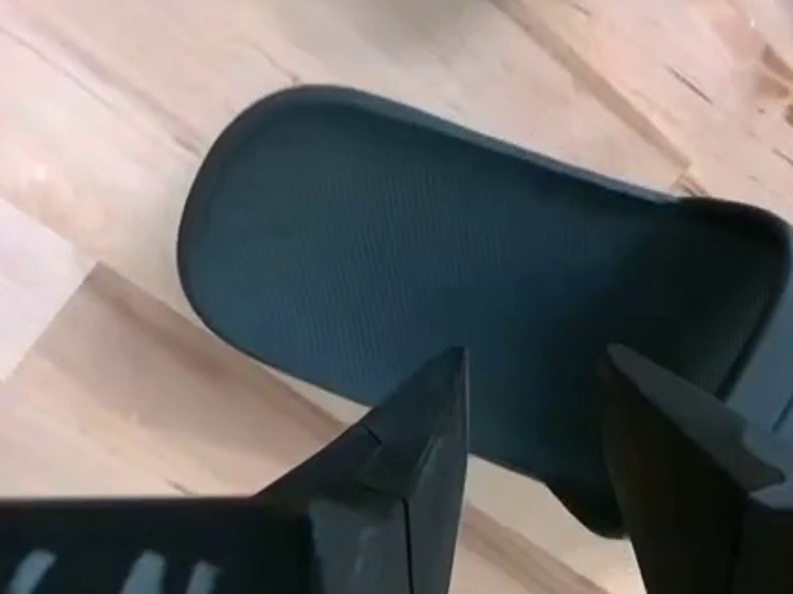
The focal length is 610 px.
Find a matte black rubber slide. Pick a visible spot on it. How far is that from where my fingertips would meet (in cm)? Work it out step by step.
Where the fingertips would meet: at (544, 368), depth: about 10.9 cm
Matte black rubber slide: at (394, 238), depth: about 17.2 cm
Ahead = object depth - fingertip depth = 17.2 - 10.9 = 6.3 cm
Right of the fingertips: about -3.6 cm
Down from the fingertips: about -2.6 cm
Distance = sqrt(ahead^2 + right^2 + down^2) = sqrt(6.3^2 + (-3.6)^2 + (-2.6)^2) = 7.7 cm
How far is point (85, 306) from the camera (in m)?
0.17
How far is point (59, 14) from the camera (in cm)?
15.3
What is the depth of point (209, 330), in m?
0.17
